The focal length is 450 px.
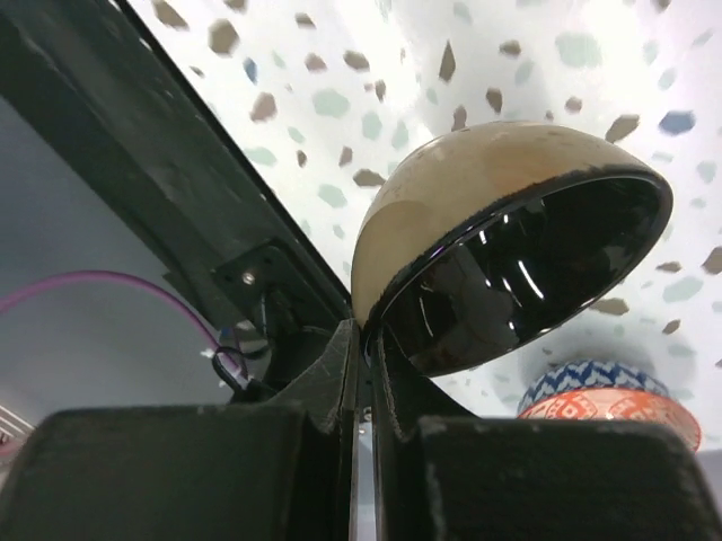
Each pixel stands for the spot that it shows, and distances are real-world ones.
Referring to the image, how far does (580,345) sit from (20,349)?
534 millimetres

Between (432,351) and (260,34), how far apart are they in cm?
18.7

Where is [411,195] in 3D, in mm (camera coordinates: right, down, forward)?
(12, -23, 127)

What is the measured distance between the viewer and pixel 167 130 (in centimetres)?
27.3

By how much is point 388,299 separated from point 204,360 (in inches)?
13.21

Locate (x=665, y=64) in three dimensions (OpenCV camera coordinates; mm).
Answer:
(141, -102, 209)

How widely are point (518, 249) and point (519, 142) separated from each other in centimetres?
7.3

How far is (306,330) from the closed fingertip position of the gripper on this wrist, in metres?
0.201

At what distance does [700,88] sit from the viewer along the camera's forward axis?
213mm

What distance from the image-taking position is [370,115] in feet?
0.820

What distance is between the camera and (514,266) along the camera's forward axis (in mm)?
187

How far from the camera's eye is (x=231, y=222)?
1.013 feet

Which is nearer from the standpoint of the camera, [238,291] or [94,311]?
[238,291]

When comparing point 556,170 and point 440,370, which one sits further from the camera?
point 440,370

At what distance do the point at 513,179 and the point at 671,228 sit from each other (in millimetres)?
207

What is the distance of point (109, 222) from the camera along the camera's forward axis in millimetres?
327

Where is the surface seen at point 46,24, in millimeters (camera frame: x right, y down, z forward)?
(-181, -142, 246)

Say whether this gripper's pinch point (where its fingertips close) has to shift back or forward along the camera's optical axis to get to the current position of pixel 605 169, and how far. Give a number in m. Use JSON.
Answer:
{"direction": "back", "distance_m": 0.040}

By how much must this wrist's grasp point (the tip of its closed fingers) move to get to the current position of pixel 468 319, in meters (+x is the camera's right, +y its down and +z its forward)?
(0.044, 0.000, 0.042)

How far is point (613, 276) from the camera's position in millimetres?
165

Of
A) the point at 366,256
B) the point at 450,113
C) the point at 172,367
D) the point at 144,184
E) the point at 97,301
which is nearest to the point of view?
the point at 366,256

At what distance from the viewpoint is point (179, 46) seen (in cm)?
24.5

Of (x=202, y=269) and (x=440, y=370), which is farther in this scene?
(x=202, y=269)

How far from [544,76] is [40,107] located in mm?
302

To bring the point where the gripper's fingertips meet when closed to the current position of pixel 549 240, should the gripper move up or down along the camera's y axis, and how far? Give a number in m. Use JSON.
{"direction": "up", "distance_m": 0.033}

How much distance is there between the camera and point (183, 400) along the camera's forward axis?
45.9cm

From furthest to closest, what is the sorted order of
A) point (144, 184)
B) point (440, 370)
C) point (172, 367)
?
point (172, 367) → point (144, 184) → point (440, 370)
